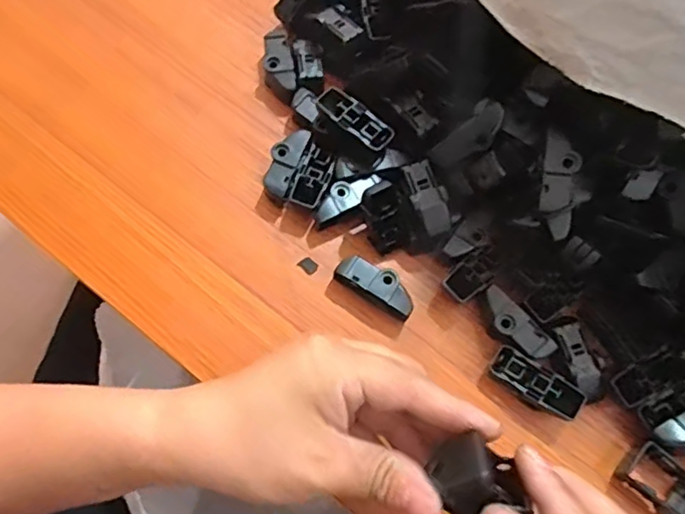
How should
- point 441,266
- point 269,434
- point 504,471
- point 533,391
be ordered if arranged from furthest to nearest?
point 441,266 > point 533,391 > point 504,471 > point 269,434

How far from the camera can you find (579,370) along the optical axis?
316mm

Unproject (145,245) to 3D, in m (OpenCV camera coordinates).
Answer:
(-0.113, -0.006, 0.331)

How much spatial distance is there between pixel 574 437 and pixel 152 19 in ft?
1.201

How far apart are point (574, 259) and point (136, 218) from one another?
24.2 centimetres

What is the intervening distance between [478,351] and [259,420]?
14.6 centimetres

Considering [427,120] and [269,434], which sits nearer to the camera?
[269,434]

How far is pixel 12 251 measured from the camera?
0.925 metres

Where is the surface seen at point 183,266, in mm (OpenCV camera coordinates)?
(-92, 5, 333)

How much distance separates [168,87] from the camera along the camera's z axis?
370 millimetres

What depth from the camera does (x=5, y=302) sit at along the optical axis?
0.945m

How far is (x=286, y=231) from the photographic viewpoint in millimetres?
344

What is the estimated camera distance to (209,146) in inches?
13.99

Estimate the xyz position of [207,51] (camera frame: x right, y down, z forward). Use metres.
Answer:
(-0.090, -0.137, 0.384)

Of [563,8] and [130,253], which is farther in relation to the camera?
[130,253]

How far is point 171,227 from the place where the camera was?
33.5 cm

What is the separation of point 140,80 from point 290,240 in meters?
0.145

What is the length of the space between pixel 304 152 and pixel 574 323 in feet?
0.564

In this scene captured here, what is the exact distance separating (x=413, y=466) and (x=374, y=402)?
0.091 feet

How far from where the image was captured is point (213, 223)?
340 millimetres

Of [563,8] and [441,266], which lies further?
[441,266]

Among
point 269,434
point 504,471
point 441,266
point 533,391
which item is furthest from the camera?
point 441,266

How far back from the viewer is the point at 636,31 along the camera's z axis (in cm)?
26.1
